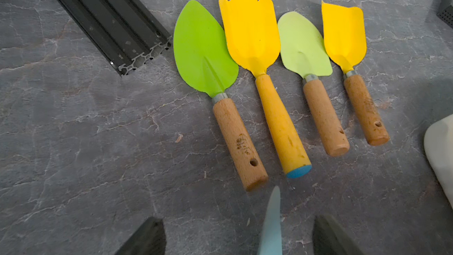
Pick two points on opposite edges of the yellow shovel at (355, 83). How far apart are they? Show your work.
True size ≈ 17.9 cm
Edges: (338, 6), (368, 142)
Apparent size = sqrt((368 - 338)^2 + (142 - 6)^2) = 139 px
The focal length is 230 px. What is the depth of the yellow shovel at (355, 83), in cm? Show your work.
Distance from the camera = focal length * true size / apparent size = 230 * 17.9 / 139 = 29.6 cm
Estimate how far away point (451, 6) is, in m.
0.414
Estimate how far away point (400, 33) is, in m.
0.380
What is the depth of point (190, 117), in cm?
22.7
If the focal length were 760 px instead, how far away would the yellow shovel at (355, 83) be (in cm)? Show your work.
Distance from the camera = focal length * true size / apparent size = 760 * 17.9 / 139 = 97.9 cm
